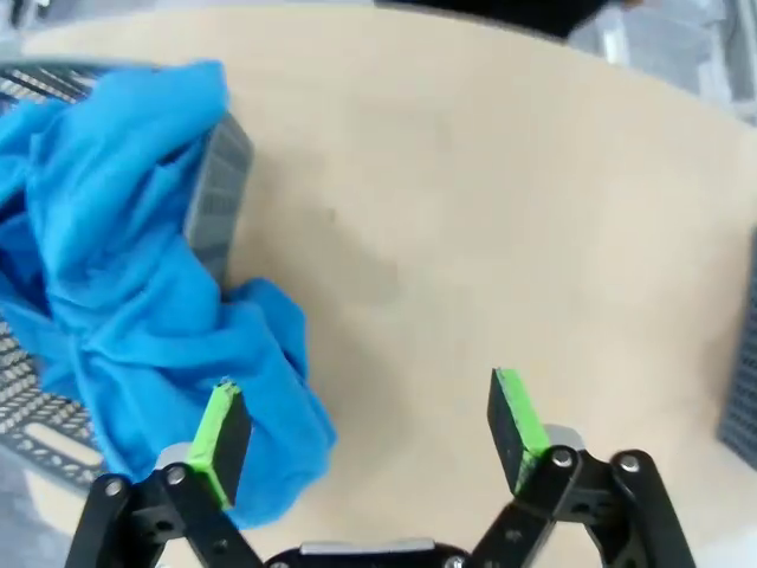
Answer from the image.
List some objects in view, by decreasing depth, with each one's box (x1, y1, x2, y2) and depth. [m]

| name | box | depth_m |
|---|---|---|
| clear plastic container | [569, 6, 731, 105] | 1.117 |
| gray plastic basket | [0, 62, 252, 492] | 0.253 |
| blue cloth | [0, 63, 336, 527] | 0.195 |

